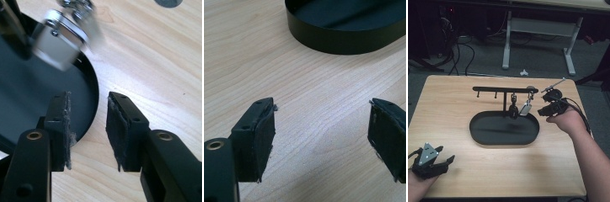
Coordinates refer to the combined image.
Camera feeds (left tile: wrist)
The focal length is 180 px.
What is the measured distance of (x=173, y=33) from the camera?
0.285 meters

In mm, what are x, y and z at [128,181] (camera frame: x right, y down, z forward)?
(33, 100, 235)

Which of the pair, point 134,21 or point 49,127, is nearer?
point 49,127

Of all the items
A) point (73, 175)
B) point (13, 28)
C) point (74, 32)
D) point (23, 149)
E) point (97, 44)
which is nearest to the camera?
point (23, 149)

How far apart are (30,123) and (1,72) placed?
0.082m

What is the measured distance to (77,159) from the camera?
23.0 cm

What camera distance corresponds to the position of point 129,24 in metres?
0.277

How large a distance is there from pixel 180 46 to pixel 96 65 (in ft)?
0.415

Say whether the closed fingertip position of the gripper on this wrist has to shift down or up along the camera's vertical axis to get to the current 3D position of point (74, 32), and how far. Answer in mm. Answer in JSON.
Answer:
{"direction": "up", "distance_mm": 70}

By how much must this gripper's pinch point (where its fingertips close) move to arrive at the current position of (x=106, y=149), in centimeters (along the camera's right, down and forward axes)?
(1.4, 5.6, 12.6)

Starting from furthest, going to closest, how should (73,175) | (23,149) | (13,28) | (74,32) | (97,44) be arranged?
(97,44) → (73,175) → (74,32) → (13,28) → (23,149)

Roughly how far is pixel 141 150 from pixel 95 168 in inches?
6.50

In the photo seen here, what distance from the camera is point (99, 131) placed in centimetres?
24.1

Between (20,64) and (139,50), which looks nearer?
(20,64)

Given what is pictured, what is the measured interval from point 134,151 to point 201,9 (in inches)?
11.89

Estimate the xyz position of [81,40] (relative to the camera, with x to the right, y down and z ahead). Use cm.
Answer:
(-1.9, -5.8, 17.2)

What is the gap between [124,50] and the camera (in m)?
0.268

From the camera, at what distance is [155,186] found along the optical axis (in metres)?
0.068

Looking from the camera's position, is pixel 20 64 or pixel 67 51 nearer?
pixel 67 51

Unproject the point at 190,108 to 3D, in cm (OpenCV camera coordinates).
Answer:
(11.9, 1.0, 26.7)

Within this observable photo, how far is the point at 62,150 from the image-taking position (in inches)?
3.06

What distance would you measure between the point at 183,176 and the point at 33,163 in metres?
0.045

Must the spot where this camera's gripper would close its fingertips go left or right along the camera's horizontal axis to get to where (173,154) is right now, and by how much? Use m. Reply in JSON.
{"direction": "right", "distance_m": 0.032}

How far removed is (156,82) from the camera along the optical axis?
0.873 feet

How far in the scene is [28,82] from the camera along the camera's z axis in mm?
234

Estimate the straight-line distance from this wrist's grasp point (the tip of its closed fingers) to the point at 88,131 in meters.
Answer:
0.131
